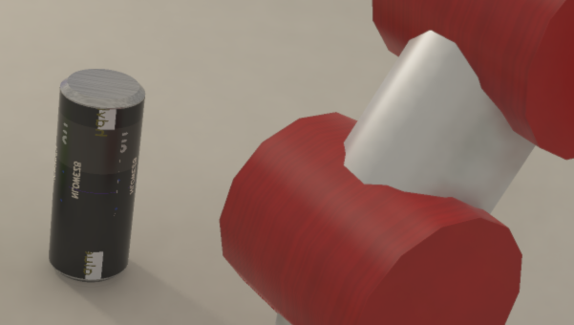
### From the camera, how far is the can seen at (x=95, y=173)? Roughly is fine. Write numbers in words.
seventy-nine centimetres

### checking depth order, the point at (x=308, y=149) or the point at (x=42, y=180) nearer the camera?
the point at (x=308, y=149)

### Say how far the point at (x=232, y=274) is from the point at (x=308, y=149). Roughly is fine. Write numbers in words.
twenty-five centimetres

